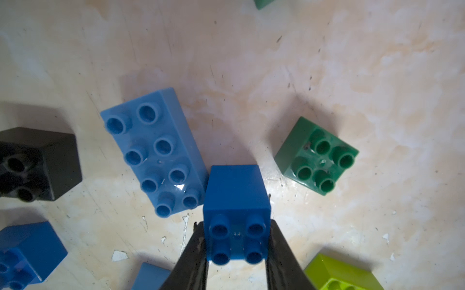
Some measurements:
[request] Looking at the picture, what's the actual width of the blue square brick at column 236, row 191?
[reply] about 3.1 cm
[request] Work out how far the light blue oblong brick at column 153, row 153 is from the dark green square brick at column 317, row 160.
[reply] about 8.5 cm
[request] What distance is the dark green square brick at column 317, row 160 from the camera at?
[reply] about 8.8 cm
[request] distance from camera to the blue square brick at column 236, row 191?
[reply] about 8.4 cm
